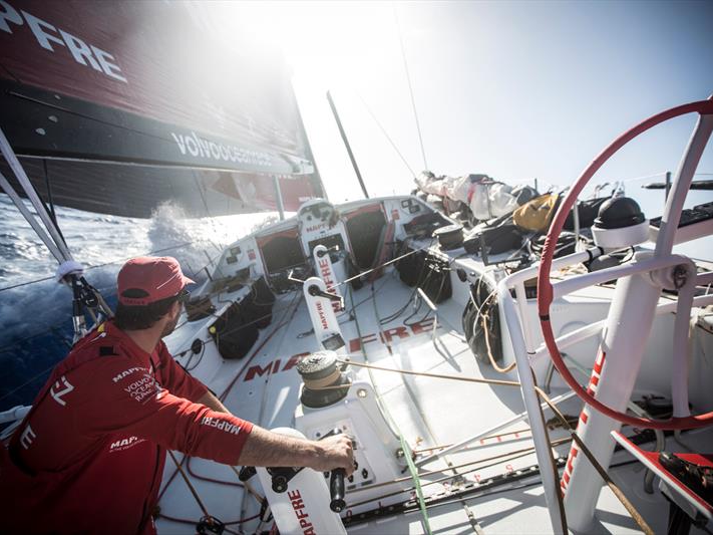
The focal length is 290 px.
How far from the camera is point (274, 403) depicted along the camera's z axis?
3.26 metres

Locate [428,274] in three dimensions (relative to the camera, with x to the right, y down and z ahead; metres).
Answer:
(1.26, 0.12, 5.06)

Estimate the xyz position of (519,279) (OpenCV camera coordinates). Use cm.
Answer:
(65, 5, 116)

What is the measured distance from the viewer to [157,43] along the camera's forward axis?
13.4 feet

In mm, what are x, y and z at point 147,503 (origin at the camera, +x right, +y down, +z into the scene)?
(-1051, 1188, 1439)

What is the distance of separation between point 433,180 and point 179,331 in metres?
7.53

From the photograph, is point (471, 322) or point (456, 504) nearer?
point (456, 504)

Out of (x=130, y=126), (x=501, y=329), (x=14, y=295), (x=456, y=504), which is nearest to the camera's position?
(x=456, y=504)

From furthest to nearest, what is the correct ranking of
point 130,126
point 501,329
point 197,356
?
point 197,356 → point 501,329 → point 130,126

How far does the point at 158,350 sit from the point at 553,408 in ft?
6.49

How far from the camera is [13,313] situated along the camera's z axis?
414 centimetres

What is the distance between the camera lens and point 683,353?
0.92 metres

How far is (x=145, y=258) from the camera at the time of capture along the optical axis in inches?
55.6

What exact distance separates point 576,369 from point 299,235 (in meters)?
5.54

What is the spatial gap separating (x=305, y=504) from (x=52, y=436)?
101 centimetres

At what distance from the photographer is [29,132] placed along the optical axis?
156 cm

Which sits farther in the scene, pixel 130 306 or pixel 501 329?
pixel 501 329

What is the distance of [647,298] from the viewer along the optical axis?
102 cm

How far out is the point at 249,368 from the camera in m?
4.14

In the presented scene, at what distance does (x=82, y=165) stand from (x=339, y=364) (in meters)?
5.97

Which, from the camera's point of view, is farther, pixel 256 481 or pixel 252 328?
pixel 252 328

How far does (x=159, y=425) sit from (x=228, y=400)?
2.78 m

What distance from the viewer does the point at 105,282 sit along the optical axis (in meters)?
7.23
